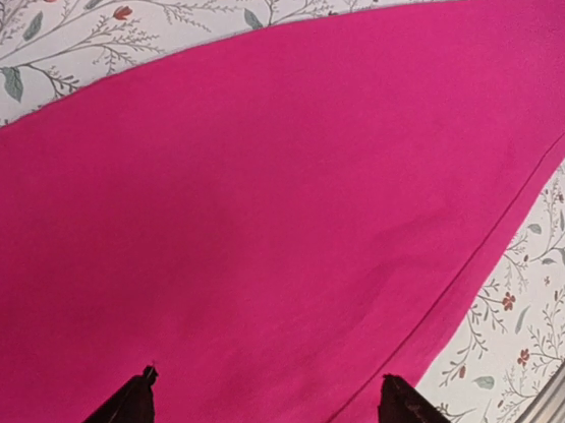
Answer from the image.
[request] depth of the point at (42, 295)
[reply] Close to 16.4cm.
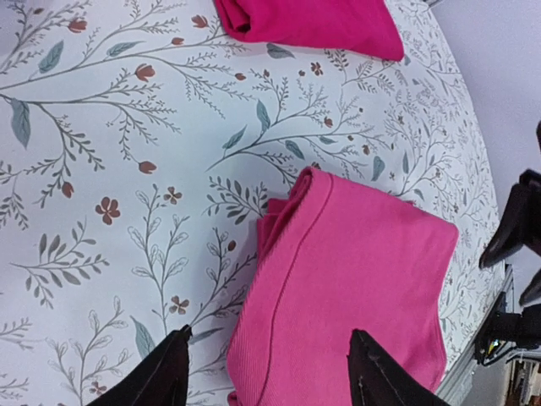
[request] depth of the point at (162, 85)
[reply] Close to 19.5cm.
